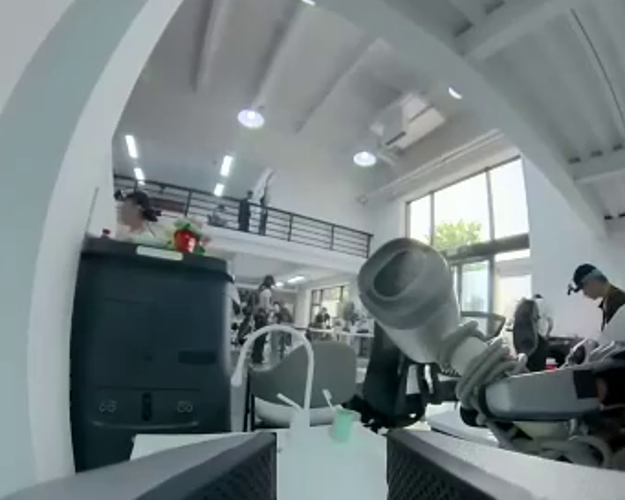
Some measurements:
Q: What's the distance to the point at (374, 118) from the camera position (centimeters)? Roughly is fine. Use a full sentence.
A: From the viewpoint of this photo, the point at (374, 118) is 563 centimeters away.
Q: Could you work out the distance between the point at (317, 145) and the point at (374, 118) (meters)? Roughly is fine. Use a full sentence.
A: distance from the point at (317, 145) to the point at (374, 118) is roughly 1.65 meters
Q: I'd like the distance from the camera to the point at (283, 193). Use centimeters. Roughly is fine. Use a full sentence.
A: The depth of the point at (283, 193) is 706 centimeters.
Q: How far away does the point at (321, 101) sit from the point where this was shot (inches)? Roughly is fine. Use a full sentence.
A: The range from the camera to the point at (321, 101) is 209 inches.
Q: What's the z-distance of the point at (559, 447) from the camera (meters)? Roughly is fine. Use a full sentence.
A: The point at (559, 447) appears at a camera distance of 0.12 meters.
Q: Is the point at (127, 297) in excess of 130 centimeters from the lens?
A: no
